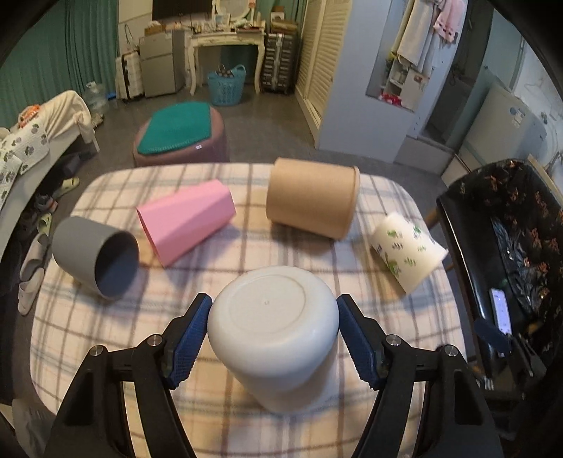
Between point (x=92, y=202) and point (x=239, y=73), the greater distance from the camera belongs to point (x=239, y=73).
The distance between the lens and point (x=314, y=290) is ten centimetres.
The scene depth at point (x=416, y=271) is eighteen centimetres.
The distance from the camera to point (x=269, y=325) comes out to nine centimetres.
Between point (x=227, y=266) and point (x=378, y=101), the one closer to the camera is point (x=227, y=266).
The Euclidean distance from point (x=239, y=73) to point (x=269, y=325) measures one hundred ninety-nine centimetres.
